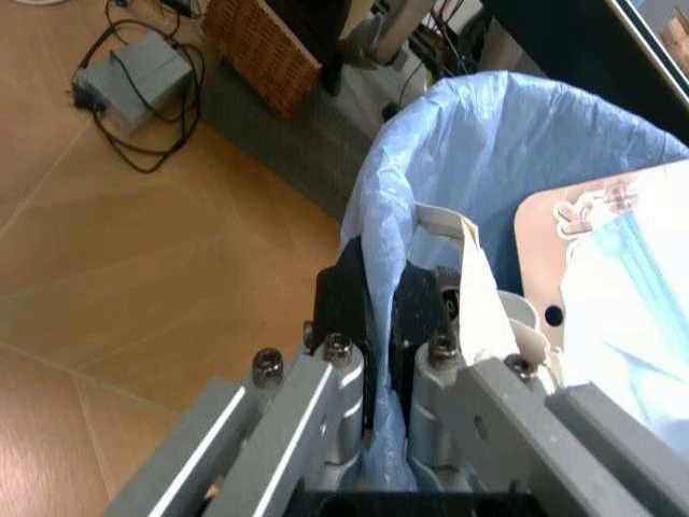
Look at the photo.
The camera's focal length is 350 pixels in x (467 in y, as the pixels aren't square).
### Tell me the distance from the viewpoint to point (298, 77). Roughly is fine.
93 cm

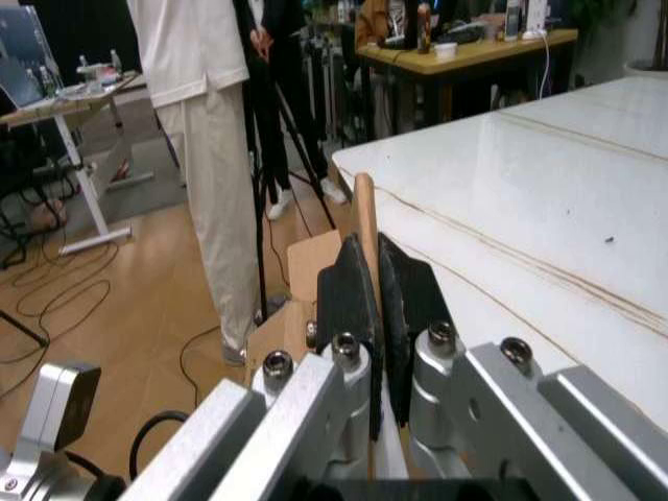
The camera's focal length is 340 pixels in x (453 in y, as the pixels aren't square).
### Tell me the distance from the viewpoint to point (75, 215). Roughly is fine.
276 cm

